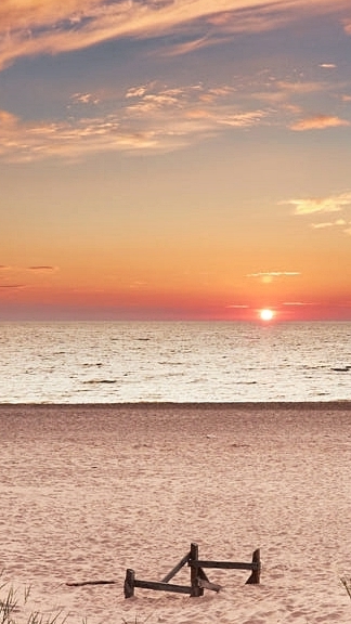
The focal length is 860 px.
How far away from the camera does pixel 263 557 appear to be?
45.2ft

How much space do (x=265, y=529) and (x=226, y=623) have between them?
214 inches

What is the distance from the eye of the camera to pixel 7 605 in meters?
9.83

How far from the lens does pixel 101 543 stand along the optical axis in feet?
48.5

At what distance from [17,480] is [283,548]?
8658mm

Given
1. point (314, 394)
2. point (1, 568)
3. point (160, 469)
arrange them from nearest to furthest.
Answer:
point (1, 568)
point (160, 469)
point (314, 394)

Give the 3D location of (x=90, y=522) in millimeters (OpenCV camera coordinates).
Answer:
(-1636, 4074, 16404)

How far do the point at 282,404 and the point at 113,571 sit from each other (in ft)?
97.9

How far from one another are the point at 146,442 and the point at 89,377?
4479cm

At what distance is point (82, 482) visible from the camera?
20.6m

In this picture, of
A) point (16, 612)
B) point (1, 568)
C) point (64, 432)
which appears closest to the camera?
point (16, 612)

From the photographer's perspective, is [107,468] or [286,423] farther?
[286,423]

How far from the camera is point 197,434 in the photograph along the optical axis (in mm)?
29723

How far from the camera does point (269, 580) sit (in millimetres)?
12425

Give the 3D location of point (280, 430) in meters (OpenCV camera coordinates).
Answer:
(3.79, 4.34, 31.04)

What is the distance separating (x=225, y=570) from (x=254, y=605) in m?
1.85

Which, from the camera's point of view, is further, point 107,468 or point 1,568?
point 107,468

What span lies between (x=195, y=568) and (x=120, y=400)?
133 feet

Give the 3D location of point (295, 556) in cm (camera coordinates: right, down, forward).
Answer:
(194, 397, 1378)

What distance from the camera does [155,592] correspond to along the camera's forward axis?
39.3ft

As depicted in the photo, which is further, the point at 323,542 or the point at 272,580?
the point at 323,542

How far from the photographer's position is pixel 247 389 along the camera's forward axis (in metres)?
60.4

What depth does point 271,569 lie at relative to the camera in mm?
13027
